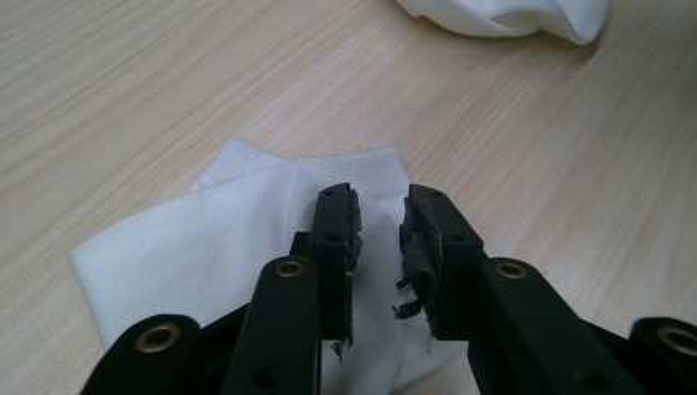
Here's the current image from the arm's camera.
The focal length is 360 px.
camera to the folded sock at column 198, row 247 distance pls
Report lengths in mm. Format: JSON
Answer:
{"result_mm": 109}
Check whether the distance from the camera to the point at column 92, row 66 is below 70 millimeters. Format: JSON
Answer:
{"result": false}
Can you estimate how far the point at column 324, row 157 is from the folded sock at column 198, row 247? Report lengths in mm. Format: JSON
Answer:
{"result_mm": 52}
From this vantage point, how far off is the point at column 204, row 237? Report lengths in mm. Format: JSON
Answer:
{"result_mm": 109}
What depth does the camera see the point at column 150, row 196 at? Report lengths in mm. Format: JSON
Answer:
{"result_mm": 123}
Distance of the point at column 92, row 66 relative to the point at column 605, row 89? Report lengths in mm. Format: JSON
Answer:
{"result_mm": 214}
